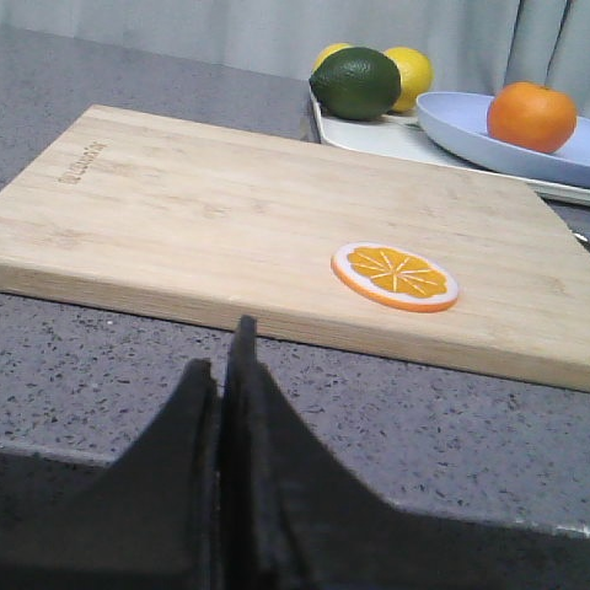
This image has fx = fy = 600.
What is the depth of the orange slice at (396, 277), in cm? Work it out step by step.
Actual size ≈ 5.7 cm
Edges: (333, 256), (456, 297)
Size in pixels = sqrt((456 - 333)^2 + (297 - 256)^2) = 130 px
Depth = focal length * actual size / size in pixels = 600 * 5.7 / 130 = 26.3 cm
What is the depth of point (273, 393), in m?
0.103
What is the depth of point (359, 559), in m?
0.060
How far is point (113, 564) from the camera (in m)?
0.056
